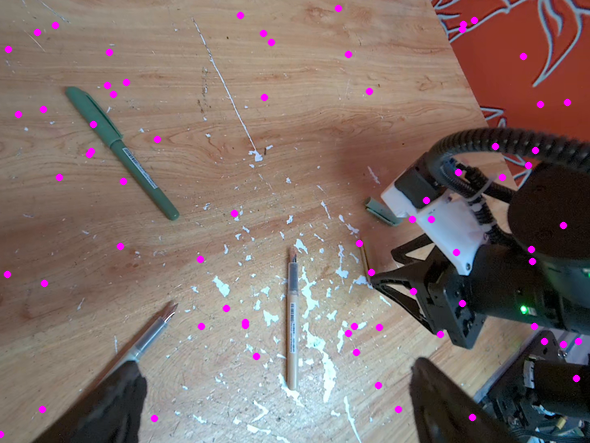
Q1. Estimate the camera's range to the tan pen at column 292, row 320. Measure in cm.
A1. 26.7

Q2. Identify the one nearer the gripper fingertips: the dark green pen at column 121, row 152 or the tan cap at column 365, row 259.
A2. dark green pen

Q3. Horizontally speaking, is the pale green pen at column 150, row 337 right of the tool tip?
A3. No

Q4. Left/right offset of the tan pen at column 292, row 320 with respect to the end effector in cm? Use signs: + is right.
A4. 2.2

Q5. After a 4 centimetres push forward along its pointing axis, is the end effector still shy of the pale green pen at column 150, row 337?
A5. Yes

